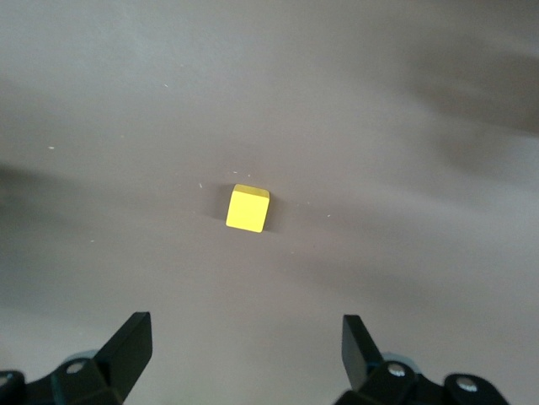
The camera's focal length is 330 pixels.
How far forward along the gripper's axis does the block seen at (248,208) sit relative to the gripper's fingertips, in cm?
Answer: ~27.2 centimeters
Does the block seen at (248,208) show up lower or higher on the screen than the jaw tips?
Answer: higher
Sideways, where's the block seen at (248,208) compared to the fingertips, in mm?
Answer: left: 17 millimeters
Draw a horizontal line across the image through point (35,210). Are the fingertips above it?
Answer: no
